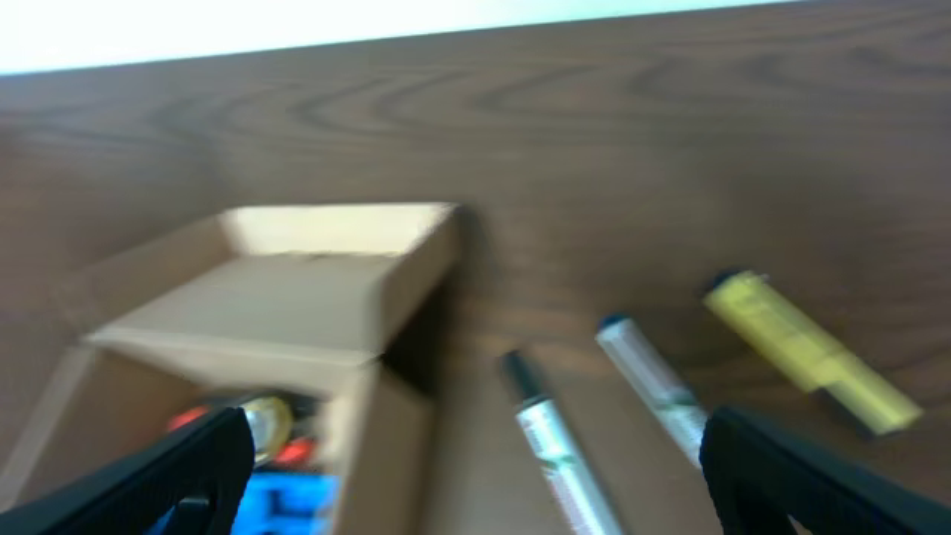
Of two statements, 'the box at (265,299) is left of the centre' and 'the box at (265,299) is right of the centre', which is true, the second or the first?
The first.
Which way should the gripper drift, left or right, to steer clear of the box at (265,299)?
Right.
